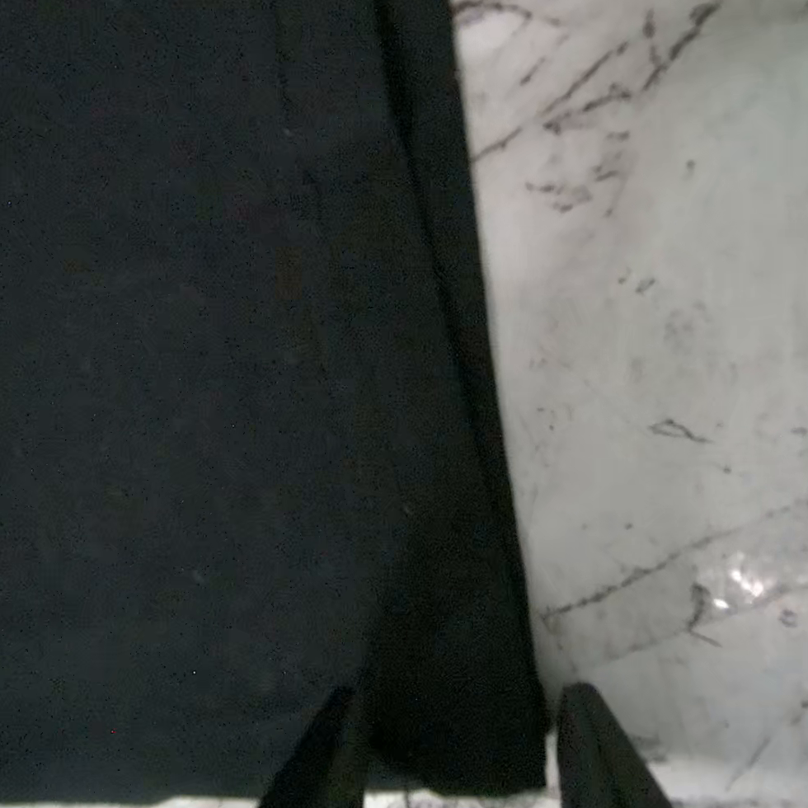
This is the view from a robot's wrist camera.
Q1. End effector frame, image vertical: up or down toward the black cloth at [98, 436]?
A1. up

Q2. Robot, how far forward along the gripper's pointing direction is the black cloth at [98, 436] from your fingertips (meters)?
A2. approx. 0.025 metres

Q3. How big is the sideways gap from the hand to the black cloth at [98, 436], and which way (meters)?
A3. left 0.068 metres

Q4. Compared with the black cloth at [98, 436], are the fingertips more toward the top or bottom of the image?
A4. bottom

